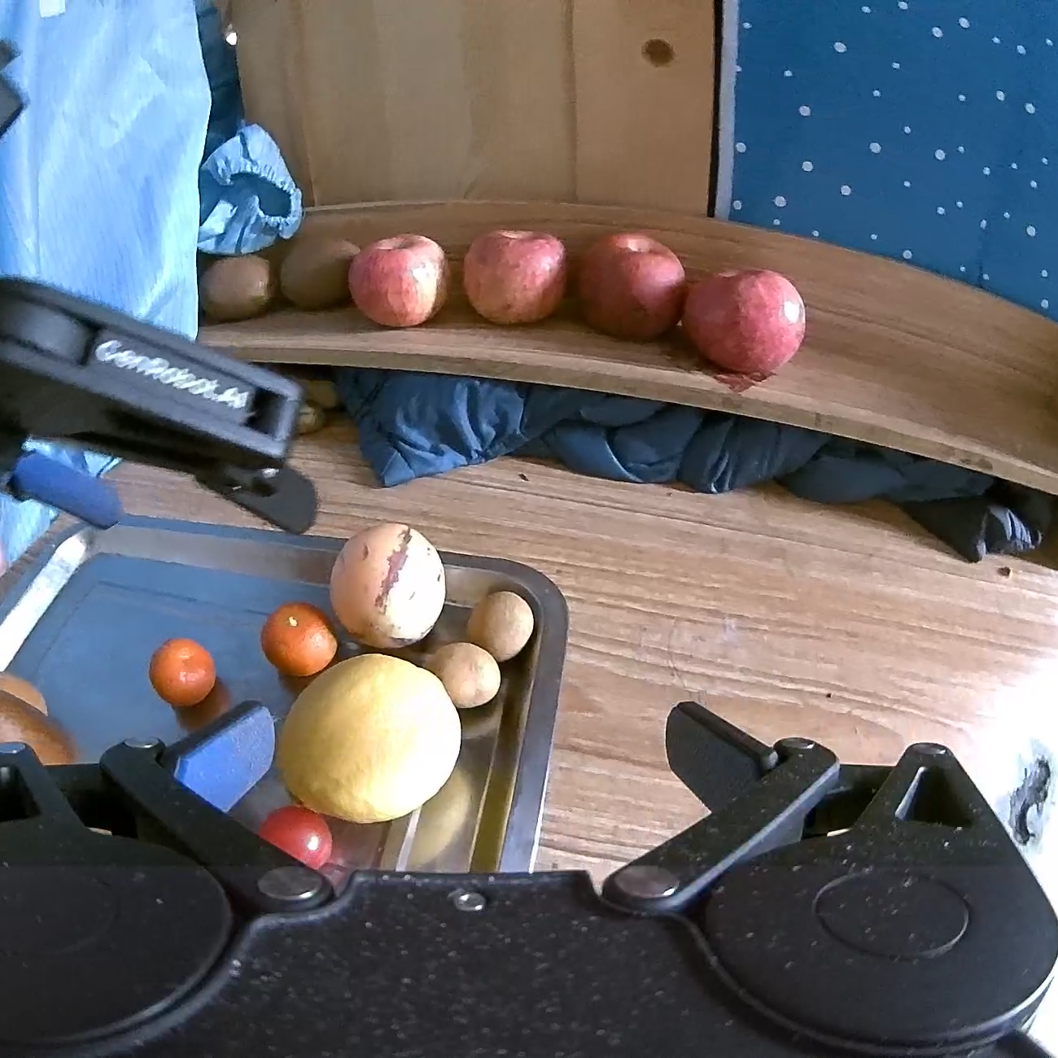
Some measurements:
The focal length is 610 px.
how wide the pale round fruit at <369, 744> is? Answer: 59 millimetres
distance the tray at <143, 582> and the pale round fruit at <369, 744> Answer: About 198 millimetres.
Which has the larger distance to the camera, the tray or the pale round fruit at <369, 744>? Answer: I'd go with the tray.
